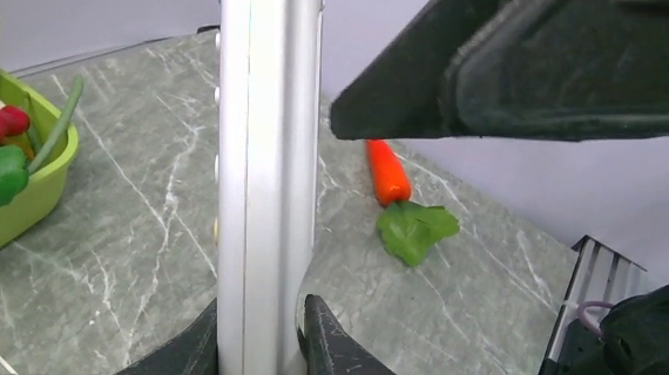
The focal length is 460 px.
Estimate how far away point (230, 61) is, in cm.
9.2
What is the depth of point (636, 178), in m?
0.600
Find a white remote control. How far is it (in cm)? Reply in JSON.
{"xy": [271, 4], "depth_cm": 9.0}
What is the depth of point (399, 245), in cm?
54.1
